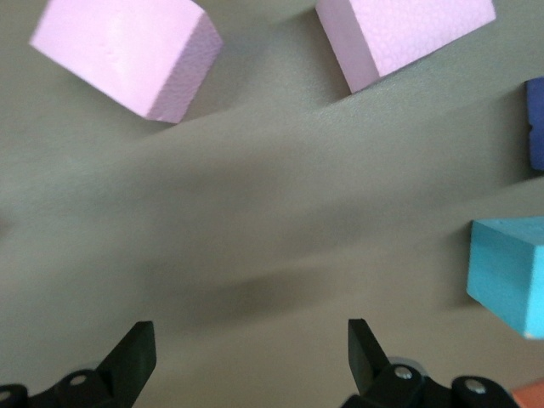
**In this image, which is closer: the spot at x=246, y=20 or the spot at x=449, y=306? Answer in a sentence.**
That's the spot at x=246, y=20.

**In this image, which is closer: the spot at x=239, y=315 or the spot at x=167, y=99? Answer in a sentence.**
That's the spot at x=167, y=99.

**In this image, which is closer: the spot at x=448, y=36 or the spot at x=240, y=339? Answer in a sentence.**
That's the spot at x=448, y=36.

